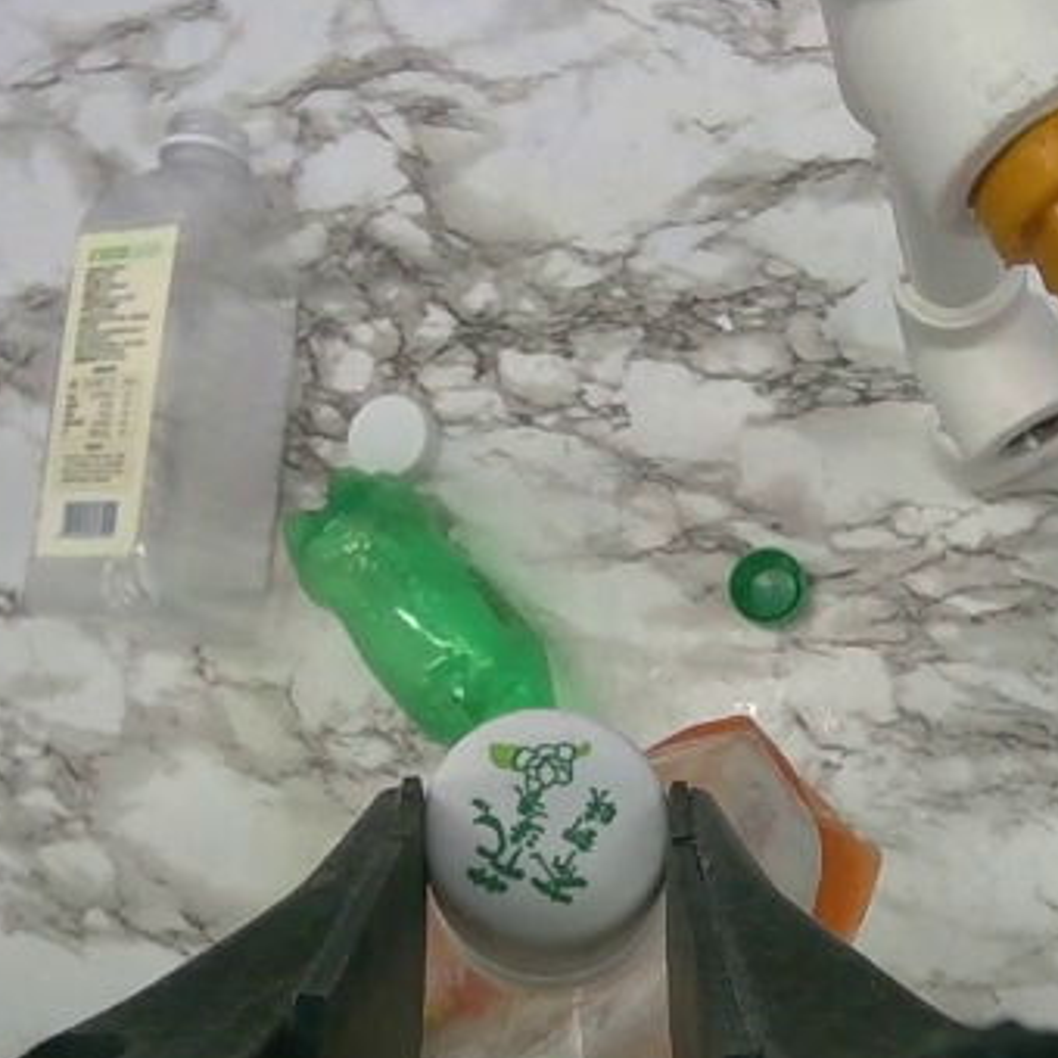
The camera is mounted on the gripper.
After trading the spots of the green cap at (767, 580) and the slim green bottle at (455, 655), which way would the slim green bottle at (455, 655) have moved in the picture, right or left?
Right.
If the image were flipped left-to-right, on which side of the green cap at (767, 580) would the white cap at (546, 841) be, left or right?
Right.
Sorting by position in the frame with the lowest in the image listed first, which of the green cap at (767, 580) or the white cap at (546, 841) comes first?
The white cap.
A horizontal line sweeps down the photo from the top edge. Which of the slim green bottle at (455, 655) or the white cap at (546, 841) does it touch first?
The slim green bottle.
